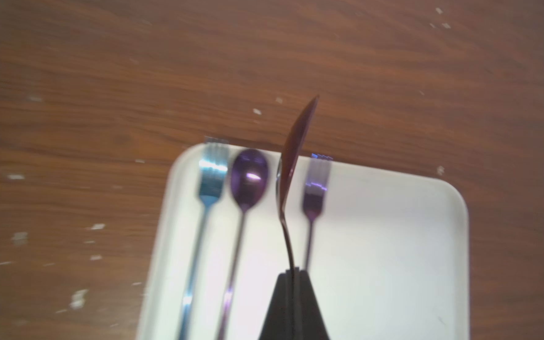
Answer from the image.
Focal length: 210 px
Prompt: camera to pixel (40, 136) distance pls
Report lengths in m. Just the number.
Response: 0.211

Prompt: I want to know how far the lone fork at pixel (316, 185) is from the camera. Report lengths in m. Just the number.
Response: 0.217

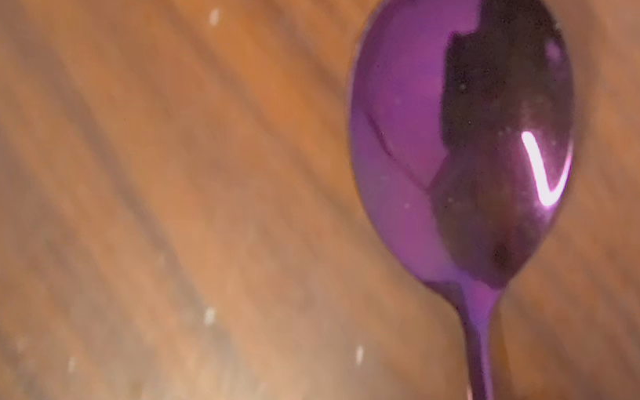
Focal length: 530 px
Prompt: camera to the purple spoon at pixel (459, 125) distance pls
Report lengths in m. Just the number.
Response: 0.091

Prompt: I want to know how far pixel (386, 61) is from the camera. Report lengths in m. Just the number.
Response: 0.095

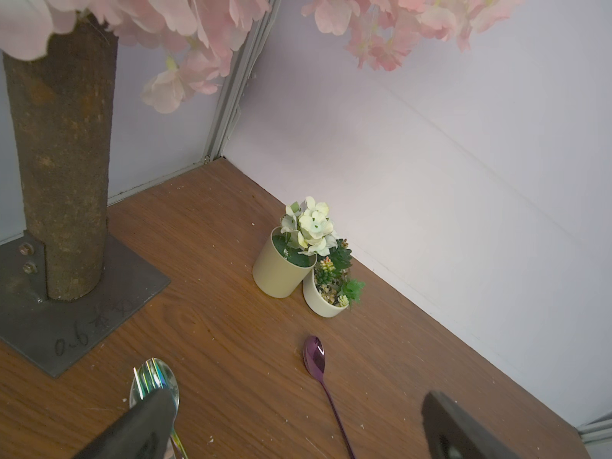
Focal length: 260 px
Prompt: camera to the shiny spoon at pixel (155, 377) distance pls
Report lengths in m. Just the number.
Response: 0.237

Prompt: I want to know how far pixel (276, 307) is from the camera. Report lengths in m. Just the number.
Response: 0.399

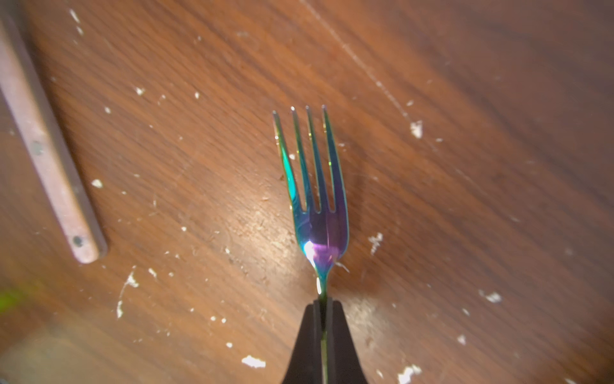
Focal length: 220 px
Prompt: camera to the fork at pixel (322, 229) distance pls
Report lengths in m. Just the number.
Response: 0.094

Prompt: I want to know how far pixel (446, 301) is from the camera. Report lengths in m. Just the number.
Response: 0.102

